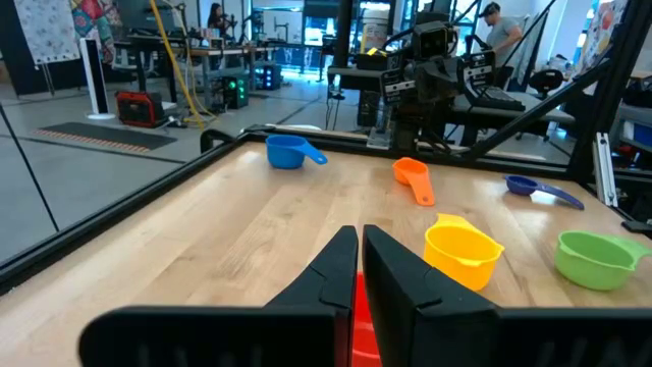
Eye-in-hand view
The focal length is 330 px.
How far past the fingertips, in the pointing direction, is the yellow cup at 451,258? 19.1 cm.
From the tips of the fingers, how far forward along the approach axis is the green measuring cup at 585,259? 20.9 cm.
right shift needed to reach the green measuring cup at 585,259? Yep.
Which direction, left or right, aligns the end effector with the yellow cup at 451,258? Right.
